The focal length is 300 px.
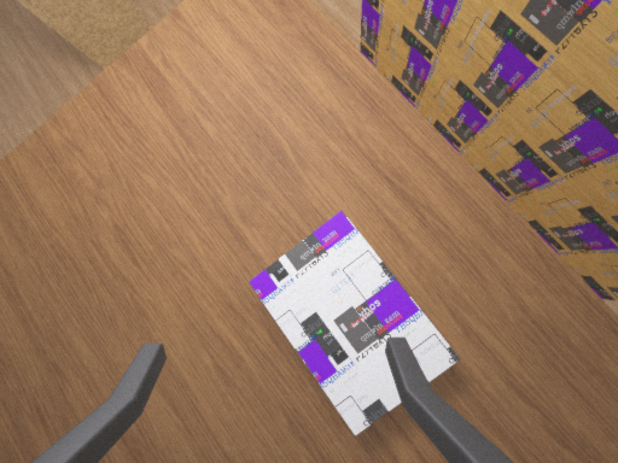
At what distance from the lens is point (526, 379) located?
1.229 ft

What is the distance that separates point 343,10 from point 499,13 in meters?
0.809

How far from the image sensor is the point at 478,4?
537mm

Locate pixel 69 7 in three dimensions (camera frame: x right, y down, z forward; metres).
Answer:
(-0.795, -0.743, 1.009)

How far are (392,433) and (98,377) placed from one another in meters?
0.427

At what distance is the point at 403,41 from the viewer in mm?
777

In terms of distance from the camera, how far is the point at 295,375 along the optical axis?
0.414 m

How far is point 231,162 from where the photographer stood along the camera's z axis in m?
0.461

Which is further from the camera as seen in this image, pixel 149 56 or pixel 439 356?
pixel 149 56

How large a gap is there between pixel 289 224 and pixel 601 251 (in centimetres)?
75.1

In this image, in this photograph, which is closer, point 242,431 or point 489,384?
point 489,384

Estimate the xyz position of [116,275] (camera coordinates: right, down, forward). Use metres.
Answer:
(-0.296, 0.068, 0.467)

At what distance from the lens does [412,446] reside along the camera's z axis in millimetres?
384

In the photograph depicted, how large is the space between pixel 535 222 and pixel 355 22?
3.054 feet

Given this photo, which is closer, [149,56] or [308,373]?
[308,373]

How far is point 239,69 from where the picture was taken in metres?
0.477

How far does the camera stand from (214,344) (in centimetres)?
43.4

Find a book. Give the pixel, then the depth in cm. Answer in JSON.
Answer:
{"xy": [348, 320], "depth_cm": 37.8}
